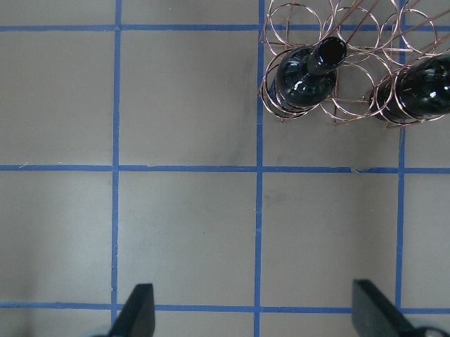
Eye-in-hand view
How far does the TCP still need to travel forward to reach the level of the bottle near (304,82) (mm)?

216 millimeters in the pointing direction.

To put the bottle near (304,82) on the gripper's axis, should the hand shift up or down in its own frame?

You'd move up.

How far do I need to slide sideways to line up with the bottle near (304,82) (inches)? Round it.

3 inches to the right, more or less.

